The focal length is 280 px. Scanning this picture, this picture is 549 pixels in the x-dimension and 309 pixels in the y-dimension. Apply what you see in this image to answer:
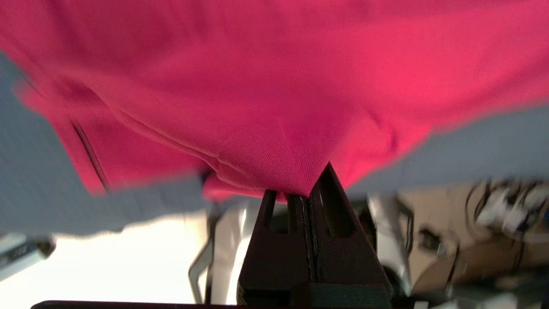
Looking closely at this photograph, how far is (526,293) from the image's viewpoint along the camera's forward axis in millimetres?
386

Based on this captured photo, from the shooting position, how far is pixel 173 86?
16.4 centimetres

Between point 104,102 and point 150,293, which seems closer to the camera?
point 104,102

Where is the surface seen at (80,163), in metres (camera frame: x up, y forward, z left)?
(-0.004, 0.174, 0.120)

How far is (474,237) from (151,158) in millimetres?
1292

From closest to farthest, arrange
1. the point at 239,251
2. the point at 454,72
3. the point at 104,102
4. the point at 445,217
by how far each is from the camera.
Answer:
the point at 104,102
the point at 454,72
the point at 239,251
the point at 445,217

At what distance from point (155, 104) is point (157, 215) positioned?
11.3 cm

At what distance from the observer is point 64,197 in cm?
19.6

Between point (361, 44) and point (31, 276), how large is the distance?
39.22 inches

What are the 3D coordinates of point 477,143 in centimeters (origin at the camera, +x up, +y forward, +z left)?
(1.4, 27.0, -20.1)

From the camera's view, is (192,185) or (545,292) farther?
(545,292)

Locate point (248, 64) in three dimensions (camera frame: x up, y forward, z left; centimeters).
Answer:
(5.7, 17.0, 1.5)

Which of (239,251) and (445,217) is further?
(445,217)

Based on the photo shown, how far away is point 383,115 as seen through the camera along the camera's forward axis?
0.658ft

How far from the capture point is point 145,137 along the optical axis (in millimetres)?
179

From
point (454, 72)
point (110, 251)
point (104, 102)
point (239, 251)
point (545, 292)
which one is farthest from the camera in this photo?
point (110, 251)

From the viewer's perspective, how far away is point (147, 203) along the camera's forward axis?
22.0cm

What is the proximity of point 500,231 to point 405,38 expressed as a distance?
123.4 centimetres

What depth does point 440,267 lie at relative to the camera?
3.426 feet

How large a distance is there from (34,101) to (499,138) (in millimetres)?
378

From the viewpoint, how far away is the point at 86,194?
19.8cm

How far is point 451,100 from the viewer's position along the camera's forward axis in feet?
0.684

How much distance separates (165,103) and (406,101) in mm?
165
